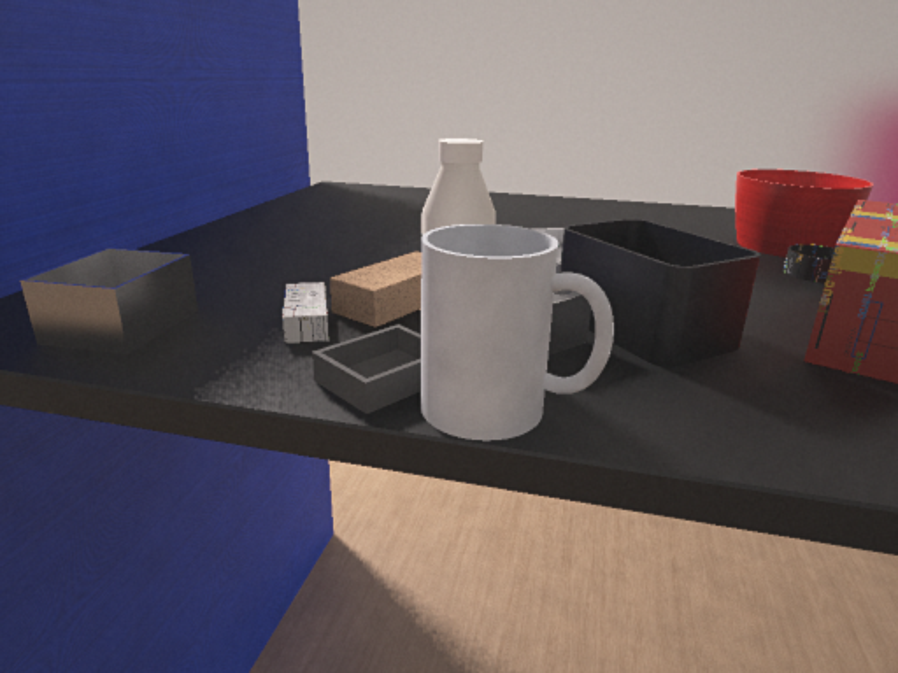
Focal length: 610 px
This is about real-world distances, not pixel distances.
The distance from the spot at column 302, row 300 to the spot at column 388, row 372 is 152 millimetres.
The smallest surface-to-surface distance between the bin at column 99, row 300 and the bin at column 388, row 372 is 151 millimetres.
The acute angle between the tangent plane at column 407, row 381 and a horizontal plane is 90°.
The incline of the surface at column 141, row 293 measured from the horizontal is 90°.
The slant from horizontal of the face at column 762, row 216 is 79°.
